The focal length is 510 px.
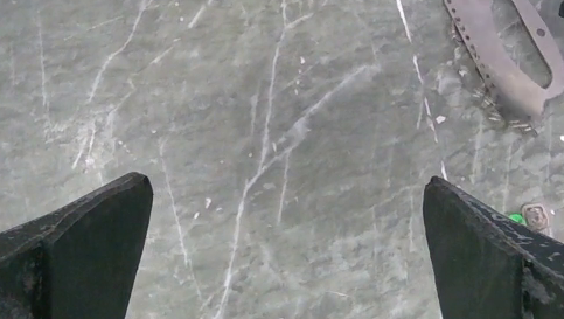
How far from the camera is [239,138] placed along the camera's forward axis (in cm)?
40.7

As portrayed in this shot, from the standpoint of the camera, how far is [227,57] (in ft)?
1.400

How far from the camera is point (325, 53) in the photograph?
1.426ft

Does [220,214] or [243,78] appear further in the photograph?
[243,78]

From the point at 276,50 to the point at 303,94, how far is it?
4.6cm

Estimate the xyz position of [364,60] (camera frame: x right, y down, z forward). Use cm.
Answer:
(7.3, -8.7, 43.5)

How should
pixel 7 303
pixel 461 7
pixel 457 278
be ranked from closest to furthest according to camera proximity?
pixel 7 303, pixel 457 278, pixel 461 7

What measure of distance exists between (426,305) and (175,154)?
8.79 inches

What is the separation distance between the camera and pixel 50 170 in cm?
39.0

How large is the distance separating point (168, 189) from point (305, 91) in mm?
136

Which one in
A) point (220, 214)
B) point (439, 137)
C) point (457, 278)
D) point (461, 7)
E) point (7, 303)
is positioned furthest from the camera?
point (461, 7)

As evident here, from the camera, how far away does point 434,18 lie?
0.453 metres

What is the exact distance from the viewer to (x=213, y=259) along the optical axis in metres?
0.380

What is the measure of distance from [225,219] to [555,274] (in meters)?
0.324

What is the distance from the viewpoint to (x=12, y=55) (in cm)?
41.4

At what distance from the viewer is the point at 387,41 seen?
442 millimetres

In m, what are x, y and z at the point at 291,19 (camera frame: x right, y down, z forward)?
(0.009, -0.125, 0.442)

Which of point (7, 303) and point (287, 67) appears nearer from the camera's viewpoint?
point (7, 303)

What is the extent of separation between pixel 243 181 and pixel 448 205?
0.285m

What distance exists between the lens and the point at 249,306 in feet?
1.221

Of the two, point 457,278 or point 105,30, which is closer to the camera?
point 457,278

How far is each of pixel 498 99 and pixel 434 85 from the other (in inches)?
2.28

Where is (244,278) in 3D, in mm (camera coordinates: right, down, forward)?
(-27, 86, 378)
